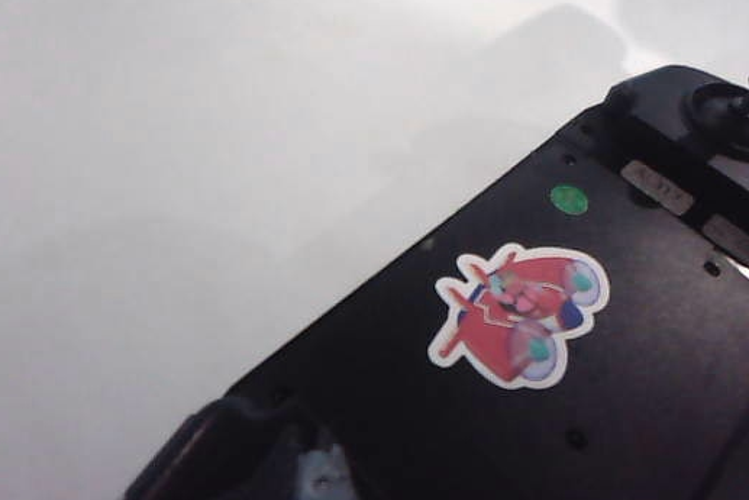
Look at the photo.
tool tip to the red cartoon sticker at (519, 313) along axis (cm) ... 5.2
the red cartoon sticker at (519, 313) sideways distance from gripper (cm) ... 4.3 right
